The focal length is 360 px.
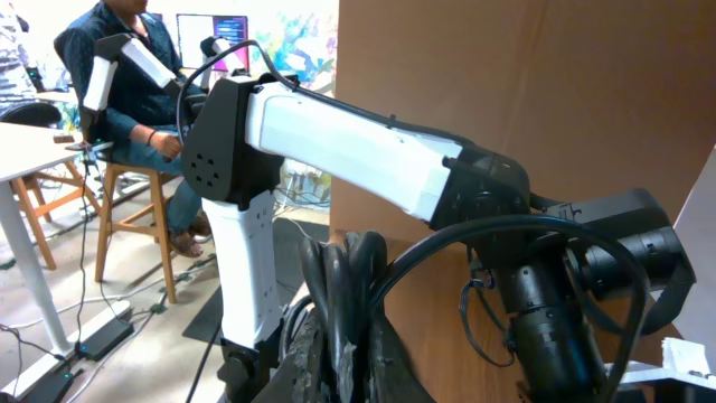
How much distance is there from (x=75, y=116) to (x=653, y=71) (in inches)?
100.54

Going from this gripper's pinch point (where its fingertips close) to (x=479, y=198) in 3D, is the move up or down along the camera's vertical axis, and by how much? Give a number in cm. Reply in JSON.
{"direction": "up", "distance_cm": 3.6}

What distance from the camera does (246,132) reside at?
31.7cm

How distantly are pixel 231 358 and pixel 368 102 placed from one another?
0.619 metres

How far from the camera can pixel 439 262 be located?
0.932 meters

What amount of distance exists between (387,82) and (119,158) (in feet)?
4.172

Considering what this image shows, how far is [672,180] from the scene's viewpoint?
797 mm

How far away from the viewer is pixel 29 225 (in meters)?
2.012

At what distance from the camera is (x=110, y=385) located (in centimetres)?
145.5

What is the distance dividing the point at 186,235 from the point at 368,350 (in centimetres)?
216.4

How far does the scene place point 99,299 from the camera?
187.1cm

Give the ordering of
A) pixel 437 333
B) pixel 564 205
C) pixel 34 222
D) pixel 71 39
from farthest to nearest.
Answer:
pixel 34 222 → pixel 71 39 → pixel 437 333 → pixel 564 205

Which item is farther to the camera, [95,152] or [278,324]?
[95,152]

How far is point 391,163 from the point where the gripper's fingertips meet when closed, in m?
0.196

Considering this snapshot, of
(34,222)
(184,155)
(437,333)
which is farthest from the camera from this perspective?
(34,222)

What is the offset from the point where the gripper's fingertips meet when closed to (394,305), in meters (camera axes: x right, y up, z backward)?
(0.084, -0.191, -0.685)

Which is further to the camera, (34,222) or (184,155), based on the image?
(34,222)

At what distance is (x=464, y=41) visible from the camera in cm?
76.4

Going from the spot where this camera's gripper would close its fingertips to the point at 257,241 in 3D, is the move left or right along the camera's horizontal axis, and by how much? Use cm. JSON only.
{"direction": "left", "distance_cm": 10.7}

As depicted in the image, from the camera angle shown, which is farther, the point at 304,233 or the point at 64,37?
the point at 304,233

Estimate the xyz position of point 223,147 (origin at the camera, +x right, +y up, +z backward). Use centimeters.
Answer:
(-11.7, 4.7, -32.0)

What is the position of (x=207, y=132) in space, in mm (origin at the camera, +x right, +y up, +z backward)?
(-131, 60, -321)

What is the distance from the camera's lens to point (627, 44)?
0.709 metres

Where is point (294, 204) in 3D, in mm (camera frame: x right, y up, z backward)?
(-481, -35, -2903)

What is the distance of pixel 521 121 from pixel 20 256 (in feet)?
5.722

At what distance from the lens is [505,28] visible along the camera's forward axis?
29.06 inches

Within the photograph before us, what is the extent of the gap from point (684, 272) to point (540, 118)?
2.117ft
